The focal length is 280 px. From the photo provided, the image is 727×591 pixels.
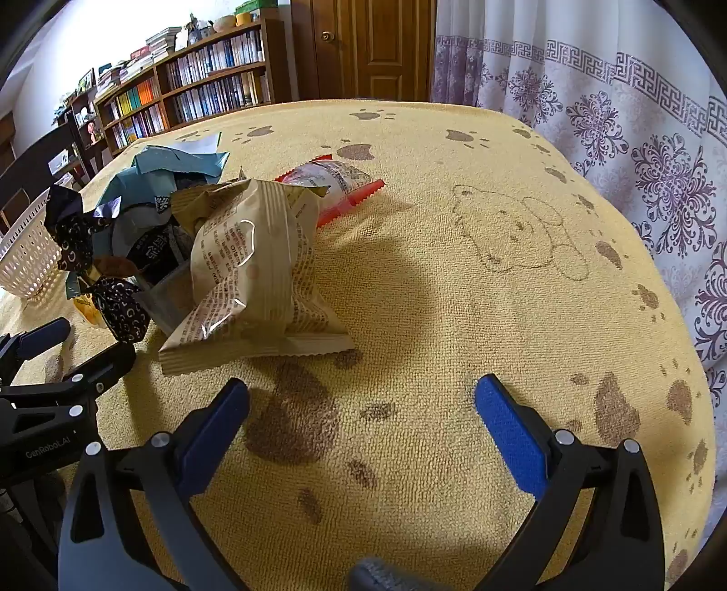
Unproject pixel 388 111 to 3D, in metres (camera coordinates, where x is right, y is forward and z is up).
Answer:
(0.041, 0.350, 0.282)

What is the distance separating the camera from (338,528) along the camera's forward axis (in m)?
0.078

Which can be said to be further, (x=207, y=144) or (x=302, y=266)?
(x=207, y=144)

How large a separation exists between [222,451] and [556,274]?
203mm

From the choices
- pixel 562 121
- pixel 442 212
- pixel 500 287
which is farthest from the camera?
pixel 562 121

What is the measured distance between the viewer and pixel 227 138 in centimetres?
31.6

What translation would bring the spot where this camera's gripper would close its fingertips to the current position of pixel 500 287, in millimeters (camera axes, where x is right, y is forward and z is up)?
(78, 15, 43)

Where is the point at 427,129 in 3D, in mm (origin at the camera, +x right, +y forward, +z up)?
(83, 299, 214)

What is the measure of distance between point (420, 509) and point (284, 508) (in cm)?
5.2

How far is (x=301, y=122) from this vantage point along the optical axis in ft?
1.074

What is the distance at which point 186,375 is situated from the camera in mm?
116

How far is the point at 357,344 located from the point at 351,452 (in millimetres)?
49

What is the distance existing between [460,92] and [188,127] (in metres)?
1.103

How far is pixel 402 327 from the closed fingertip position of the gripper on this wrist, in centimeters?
3.0

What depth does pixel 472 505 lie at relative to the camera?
8.1cm

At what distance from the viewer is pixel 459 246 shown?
0.165 m

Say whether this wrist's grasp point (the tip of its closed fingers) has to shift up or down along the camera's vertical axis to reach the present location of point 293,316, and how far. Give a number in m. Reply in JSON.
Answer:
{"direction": "up", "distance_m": 0.030}

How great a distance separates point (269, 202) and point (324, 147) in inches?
8.21

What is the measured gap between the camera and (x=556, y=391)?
4.15 inches

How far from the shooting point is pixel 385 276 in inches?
5.93

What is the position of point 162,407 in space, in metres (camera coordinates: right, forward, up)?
(-0.099, 0.105, -0.053)

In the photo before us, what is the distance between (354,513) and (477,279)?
0.132 m

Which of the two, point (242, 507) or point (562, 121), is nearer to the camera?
point (242, 507)

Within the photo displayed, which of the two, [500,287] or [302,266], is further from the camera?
[500,287]

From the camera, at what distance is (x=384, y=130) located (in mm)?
293

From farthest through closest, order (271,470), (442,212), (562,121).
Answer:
1. (562,121)
2. (442,212)
3. (271,470)

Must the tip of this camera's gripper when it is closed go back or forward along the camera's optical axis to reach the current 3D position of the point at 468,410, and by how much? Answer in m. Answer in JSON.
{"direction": "back", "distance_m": 0.024}
